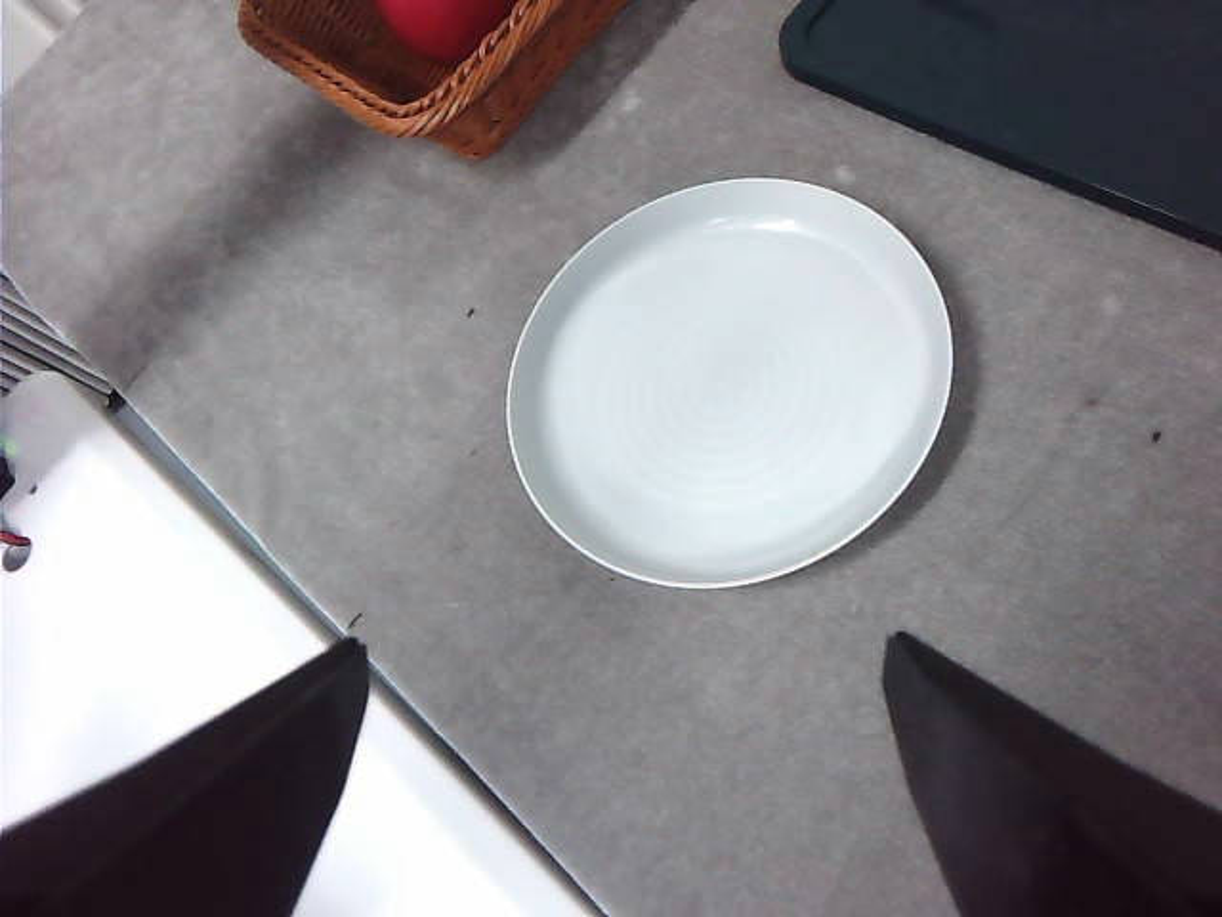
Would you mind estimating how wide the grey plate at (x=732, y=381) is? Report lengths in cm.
18.4
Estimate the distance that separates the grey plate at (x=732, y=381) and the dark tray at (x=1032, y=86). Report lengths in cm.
17.9
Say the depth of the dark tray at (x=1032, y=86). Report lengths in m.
0.368
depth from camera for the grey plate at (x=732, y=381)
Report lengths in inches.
14.4
